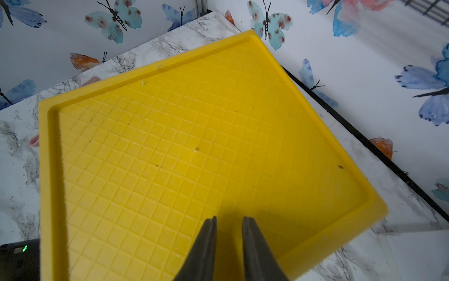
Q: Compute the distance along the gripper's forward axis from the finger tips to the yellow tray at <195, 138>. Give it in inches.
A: about 2.0 in
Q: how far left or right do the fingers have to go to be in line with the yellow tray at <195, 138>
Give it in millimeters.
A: 25 mm left
